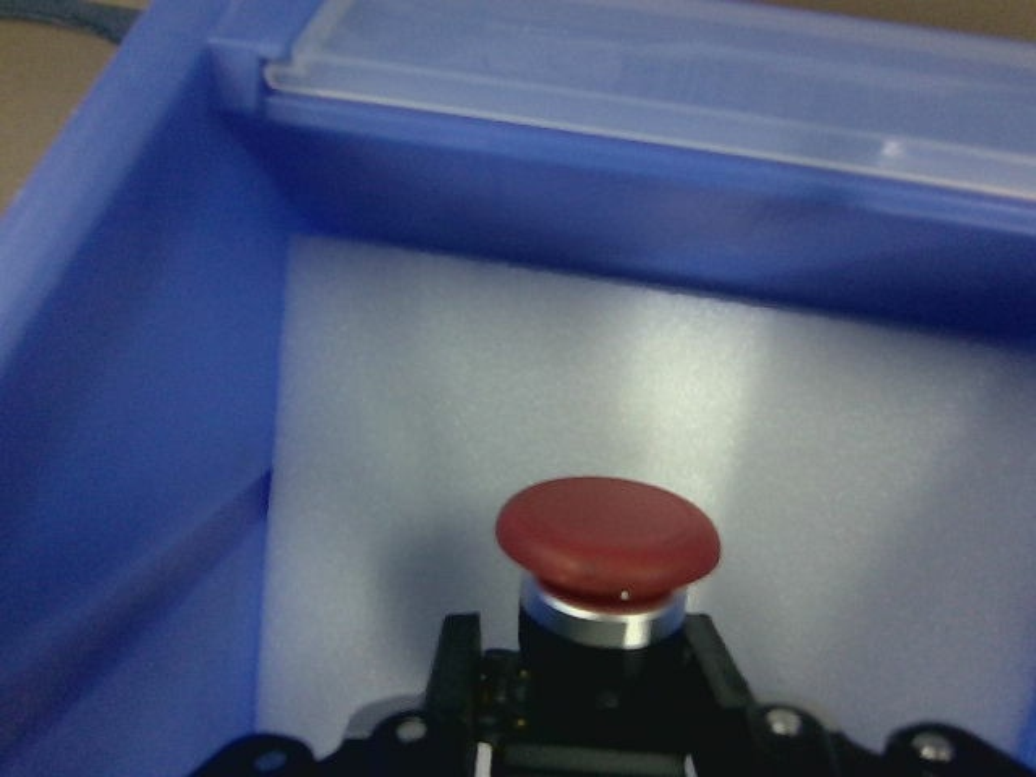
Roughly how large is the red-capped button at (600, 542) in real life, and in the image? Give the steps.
True span: about 3.8 cm
Endpoints: (499, 542), (717, 542)
Span in pixels = 717 - 499 = 218 px
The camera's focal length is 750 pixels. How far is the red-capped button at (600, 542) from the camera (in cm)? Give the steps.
Depth = focal length * true span / span in pixels = 750 * 3.8 / 218 = 13.1 cm
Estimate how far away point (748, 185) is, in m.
0.116
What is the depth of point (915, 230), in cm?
12.1
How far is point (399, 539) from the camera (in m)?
0.169
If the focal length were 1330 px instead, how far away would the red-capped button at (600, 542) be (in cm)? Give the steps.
Depth = focal length * true span / span in pixels = 1330 * 3.8 / 218 = 23.2 cm
